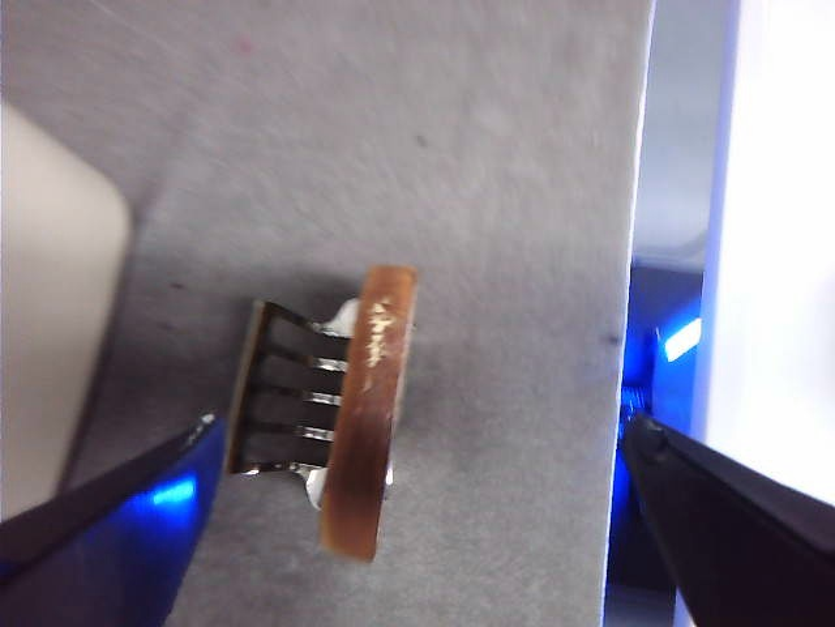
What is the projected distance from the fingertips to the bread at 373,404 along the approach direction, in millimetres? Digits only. 46
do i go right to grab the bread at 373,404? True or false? false
